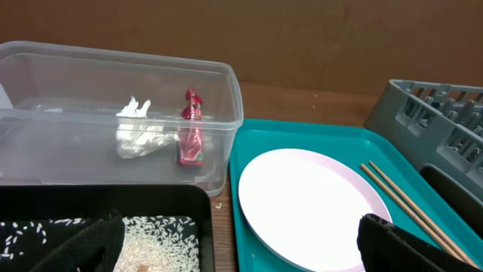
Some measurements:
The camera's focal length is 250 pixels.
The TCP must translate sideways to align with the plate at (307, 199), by 8.5 centimeters to the right.
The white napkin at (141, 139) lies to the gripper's left.
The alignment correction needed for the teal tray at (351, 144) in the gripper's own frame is 19.9 centimeters to the right and 13.8 centimeters down.
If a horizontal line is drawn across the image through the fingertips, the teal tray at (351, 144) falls above it.
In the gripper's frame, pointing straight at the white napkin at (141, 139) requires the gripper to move down.
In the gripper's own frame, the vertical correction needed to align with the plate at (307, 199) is 13.9 centimeters down.
